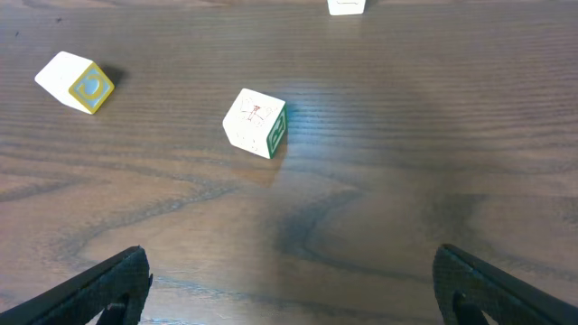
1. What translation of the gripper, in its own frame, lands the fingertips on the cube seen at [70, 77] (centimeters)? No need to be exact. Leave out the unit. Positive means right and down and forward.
-15, -4, 14
